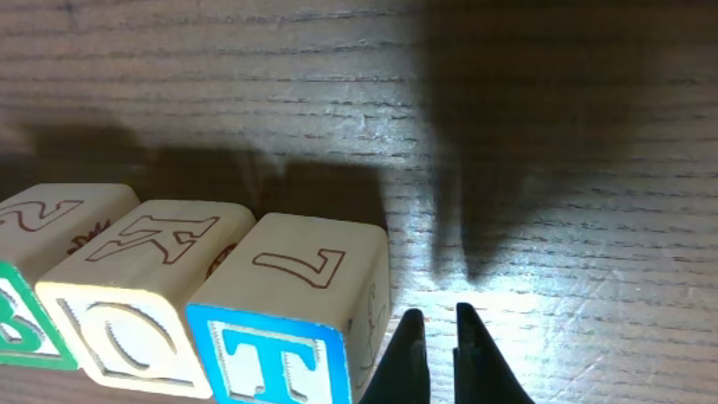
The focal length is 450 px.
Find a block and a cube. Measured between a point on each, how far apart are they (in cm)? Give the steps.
Block: pixel (115, 292), depth ≈ 8.1 cm
Cube: pixel (47, 220), depth ≈ 9.5 cm
Difference across the image ≈ 2.7 cm
Depth difference = 9.5 - 8.1 = 1.4 cm
Straight-line distance = √(difference across the image² + depth difference²) = √(2.7² + 1.4²) = 3.0 cm
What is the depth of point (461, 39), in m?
0.079
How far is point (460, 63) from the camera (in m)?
0.081
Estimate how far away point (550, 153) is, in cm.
8.5
